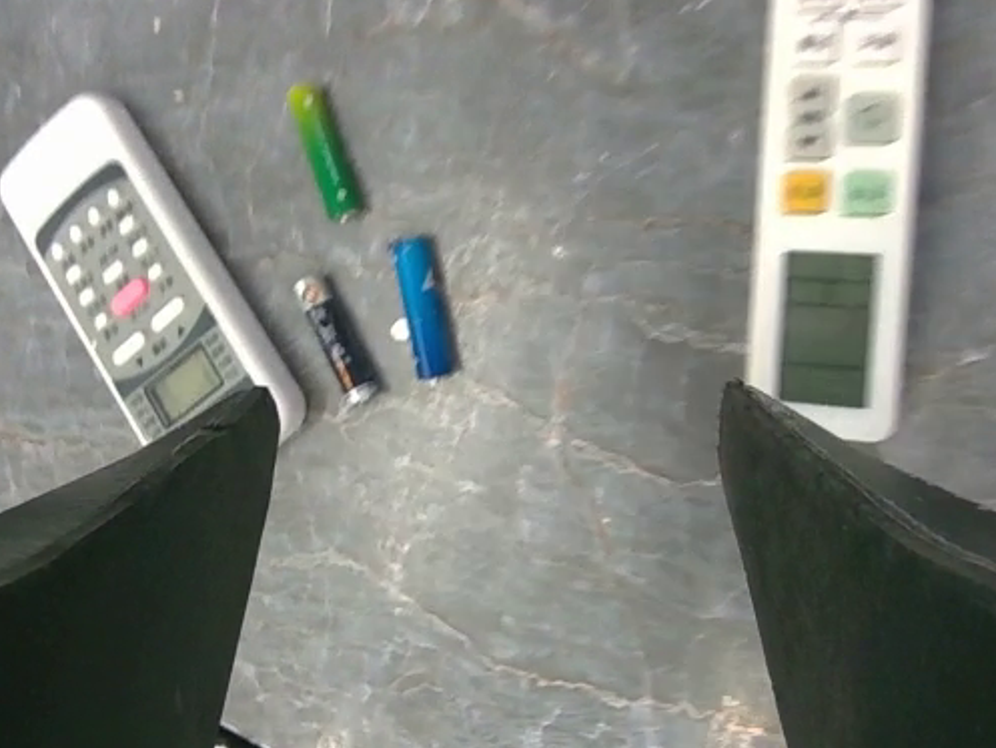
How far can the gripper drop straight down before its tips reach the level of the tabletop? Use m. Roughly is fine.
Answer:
~0.10 meters
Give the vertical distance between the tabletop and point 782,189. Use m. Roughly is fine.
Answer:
~0.02 meters
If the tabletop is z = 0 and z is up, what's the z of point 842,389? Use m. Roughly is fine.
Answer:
~0.02 meters
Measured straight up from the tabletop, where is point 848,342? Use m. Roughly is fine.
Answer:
~0.02 meters
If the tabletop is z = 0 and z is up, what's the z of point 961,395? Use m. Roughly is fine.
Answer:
~0.00 meters
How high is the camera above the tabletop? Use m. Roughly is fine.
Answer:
~0.24 meters
